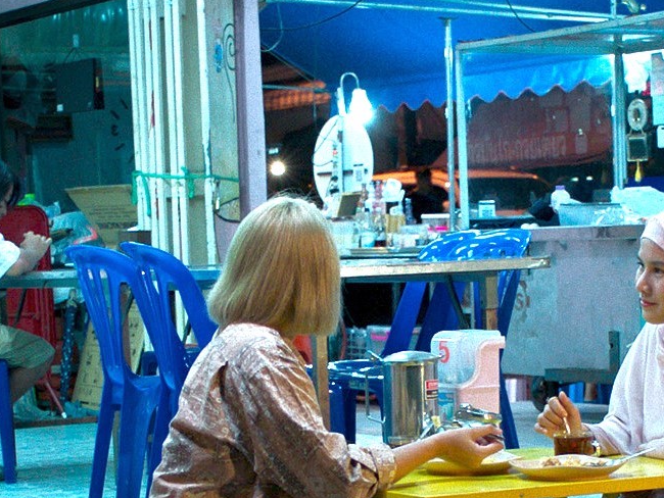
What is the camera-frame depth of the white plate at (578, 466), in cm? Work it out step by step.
Edges: (509, 463), (626, 463)
True size across the line of sight ~ 21.7 cm
Apparent size = 626 - 509 = 117 px
Focal length ~ 1700 px
Depth = focal length * true size / apparent size = 1700 * 21.7 / 117 = 315.3 cm
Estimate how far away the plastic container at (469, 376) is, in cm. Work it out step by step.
Edges: (491, 329), (491, 413)
True size across the line of sight ~ 18.4 cm
Apparent size = 413 - 329 = 84 px
Depth = focal length * true size / apparent size = 1700 * 18.4 / 84 = 372.4 cm
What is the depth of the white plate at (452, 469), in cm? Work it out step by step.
Edges: (422, 467), (514, 457)
True size across the line of sight ~ 17.4 cm
Apparent size = sqrt((514 - 422)**2 + (467 - 457)**2) = 93 px
Depth = focal length * true size / apparent size = 1700 * 17.4 / 93 = 318.1 cm
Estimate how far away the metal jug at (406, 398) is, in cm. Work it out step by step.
Edges: (410, 350), (410, 442)
True size across the line of sight ~ 18.9 cm
Apparent size = 442 - 350 = 92 px
Depth = focal length * true size / apparent size = 1700 * 18.9 / 92 = 349.2 cm
